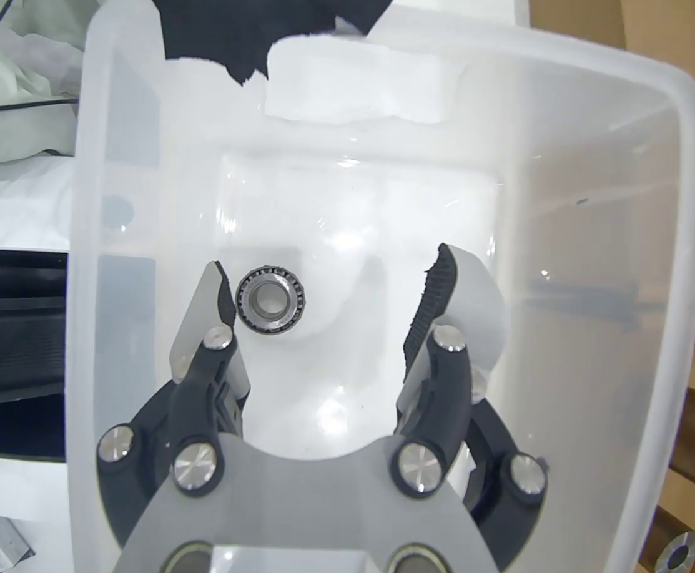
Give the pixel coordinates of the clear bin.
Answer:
(587, 256)

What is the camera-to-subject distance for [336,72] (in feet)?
0.33

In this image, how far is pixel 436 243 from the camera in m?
0.18

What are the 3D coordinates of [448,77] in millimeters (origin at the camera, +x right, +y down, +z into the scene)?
(36, -75, 103)

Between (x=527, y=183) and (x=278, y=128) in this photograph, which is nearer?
(x=278, y=128)

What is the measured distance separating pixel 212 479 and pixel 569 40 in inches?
5.98

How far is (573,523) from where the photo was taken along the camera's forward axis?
0.15 meters

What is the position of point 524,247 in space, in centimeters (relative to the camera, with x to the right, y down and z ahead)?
(10.5, -2.3, 18.3)

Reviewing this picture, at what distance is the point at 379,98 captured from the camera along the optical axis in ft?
0.39

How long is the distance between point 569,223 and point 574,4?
11.4 centimetres

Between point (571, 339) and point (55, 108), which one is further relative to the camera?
point (55, 108)

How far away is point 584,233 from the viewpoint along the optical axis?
146 millimetres

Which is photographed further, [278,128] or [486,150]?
[486,150]

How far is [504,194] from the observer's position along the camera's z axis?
183 millimetres

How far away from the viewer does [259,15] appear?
75 millimetres

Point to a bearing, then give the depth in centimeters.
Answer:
(271, 299), 16.7 centimeters

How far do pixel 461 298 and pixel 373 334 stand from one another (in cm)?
9.9

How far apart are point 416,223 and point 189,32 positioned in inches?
5.53

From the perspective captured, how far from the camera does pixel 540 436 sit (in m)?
0.18
